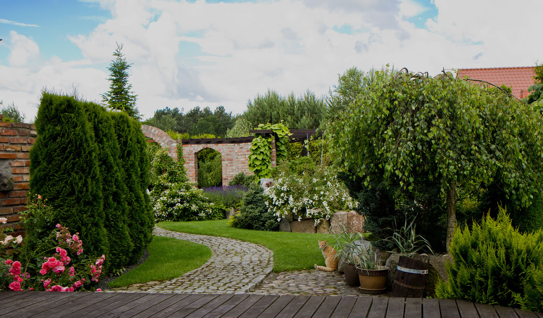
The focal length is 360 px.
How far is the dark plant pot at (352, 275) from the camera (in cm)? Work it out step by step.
Edges: (349, 264), (353, 286)
Physical size ≈ 28.4 cm
Apparent size = √((353 - 349)² + (286 - 264)²) = 22 px
Depth = focal length × physical size / apparent size = 360 × 28.4 / 22 = 464.7 cm
